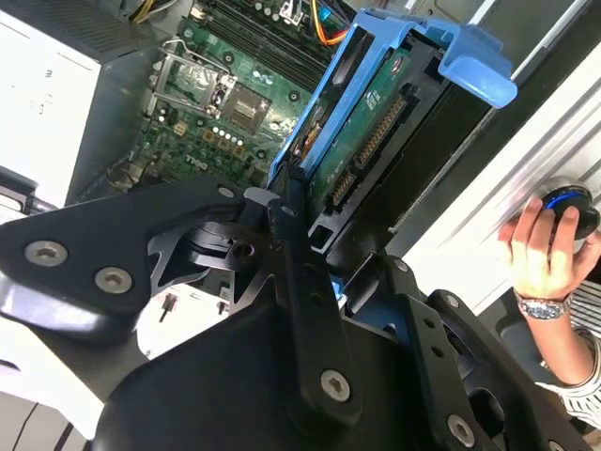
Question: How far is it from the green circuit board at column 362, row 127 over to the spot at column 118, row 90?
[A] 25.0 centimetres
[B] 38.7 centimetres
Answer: [A] 25.0 centimetres

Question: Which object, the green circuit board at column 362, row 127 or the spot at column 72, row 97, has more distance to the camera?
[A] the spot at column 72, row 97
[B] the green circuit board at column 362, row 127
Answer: [A] the spot at column 72, row 97

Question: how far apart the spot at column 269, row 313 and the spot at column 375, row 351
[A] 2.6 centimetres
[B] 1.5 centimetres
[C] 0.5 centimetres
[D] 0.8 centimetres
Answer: [A] 2.6 centimetres

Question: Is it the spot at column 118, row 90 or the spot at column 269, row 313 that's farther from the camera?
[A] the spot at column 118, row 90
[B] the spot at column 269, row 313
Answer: [A] the spot at column 118, row 90

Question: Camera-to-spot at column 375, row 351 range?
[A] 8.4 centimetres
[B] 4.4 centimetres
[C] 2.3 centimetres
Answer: [A] 8.4 centimetres

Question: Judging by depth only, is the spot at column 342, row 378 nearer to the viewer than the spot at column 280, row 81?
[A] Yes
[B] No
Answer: [A] Yes

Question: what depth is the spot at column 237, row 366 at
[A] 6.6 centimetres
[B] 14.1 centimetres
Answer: [A] 6.6 centimetres

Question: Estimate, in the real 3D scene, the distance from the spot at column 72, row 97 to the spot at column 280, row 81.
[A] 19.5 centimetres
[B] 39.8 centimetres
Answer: [A] 19.5 centimetres

